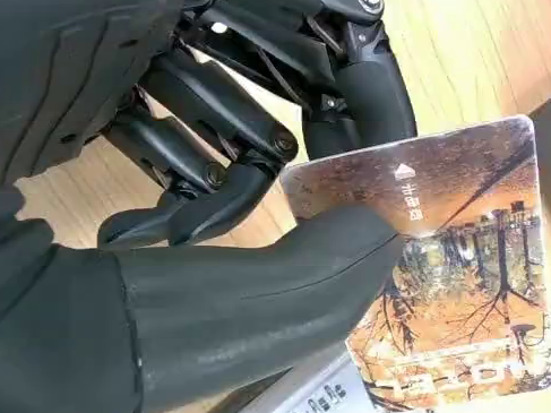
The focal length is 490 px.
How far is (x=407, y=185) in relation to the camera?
124 millimetres

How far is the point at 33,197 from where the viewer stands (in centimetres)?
19.8

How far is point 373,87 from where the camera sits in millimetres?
133

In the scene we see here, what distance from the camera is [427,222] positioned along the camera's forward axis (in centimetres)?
12.9

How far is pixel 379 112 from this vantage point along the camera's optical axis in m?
0.134

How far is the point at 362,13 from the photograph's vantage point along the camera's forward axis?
12.9 cm

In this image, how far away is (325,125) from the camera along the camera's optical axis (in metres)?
0.157

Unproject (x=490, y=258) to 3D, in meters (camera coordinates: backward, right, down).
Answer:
(-0.131, 0.061, 0.015)

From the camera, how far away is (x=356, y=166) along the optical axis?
0.124m

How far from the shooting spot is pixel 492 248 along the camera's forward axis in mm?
129
